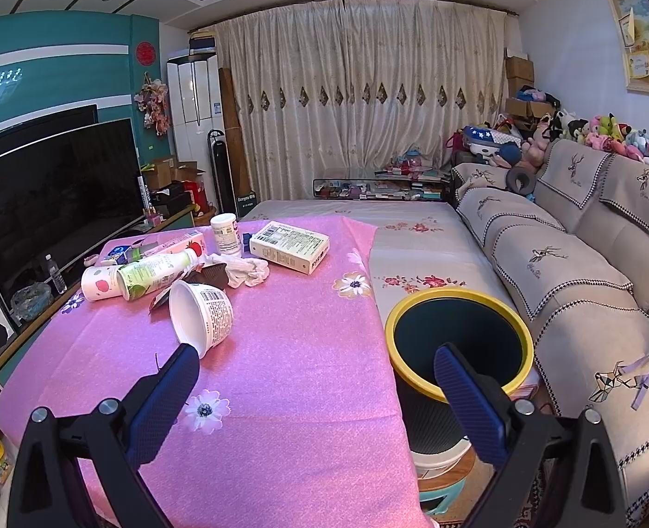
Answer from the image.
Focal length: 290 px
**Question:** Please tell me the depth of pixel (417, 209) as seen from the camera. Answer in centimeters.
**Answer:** Approximately 220.6 centimeters.

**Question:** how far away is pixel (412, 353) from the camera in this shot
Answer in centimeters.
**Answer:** Estimated at 47.0 centimeters.

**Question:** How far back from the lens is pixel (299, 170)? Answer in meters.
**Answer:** About 2.876 meters.

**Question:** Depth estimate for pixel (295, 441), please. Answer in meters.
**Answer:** Close to 0.210 meters.

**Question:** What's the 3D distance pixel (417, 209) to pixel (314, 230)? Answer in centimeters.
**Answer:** About 185.8 centimeters apart.

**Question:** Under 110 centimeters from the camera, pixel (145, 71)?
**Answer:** No

